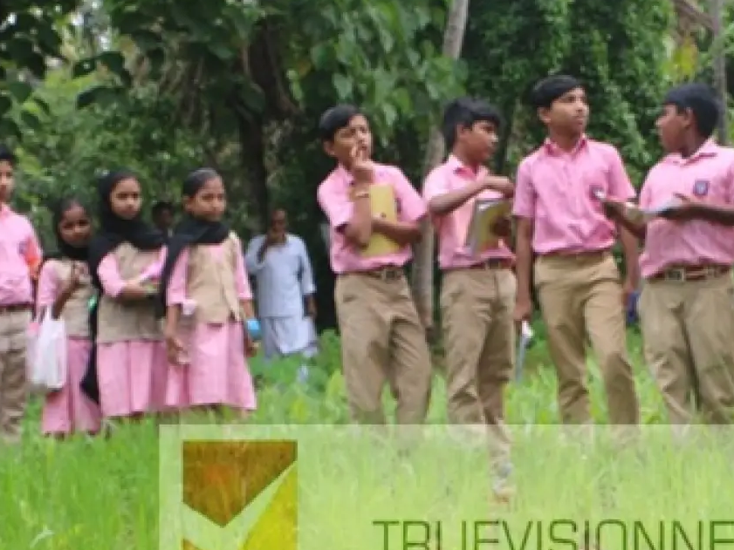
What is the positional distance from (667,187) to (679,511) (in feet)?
7.93

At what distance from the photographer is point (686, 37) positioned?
24.7 metres

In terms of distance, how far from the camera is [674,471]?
4710mm

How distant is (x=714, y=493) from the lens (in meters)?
4.24

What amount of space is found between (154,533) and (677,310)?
2.82 metres

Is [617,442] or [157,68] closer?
[617,442]

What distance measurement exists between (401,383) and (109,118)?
538 cm

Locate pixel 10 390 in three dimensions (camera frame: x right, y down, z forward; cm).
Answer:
(-154, 50, 803)

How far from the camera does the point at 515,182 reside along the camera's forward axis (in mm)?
6758

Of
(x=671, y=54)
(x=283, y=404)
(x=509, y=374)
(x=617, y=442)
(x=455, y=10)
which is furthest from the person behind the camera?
(x=671, y=54)

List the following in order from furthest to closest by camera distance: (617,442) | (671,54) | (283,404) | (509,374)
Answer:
(671,54) → (283,404) → (509,374) → (617,442)

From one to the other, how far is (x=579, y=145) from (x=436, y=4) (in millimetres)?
4142

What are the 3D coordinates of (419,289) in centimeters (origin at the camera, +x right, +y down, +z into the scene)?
(49, 14, 1731)

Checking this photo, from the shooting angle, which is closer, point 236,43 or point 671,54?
point 236,43

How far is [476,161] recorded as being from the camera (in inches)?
264

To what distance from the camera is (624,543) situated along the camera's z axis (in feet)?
13.7

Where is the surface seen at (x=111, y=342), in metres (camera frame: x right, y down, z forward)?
(-1.08, 0.29, 7.83)

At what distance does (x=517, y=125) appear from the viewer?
795 inches

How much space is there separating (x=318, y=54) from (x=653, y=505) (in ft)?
15.7

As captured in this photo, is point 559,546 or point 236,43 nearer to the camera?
point 559,546

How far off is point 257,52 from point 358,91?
9156 millimetres

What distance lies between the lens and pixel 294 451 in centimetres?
517

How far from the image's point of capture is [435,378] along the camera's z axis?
11874mm
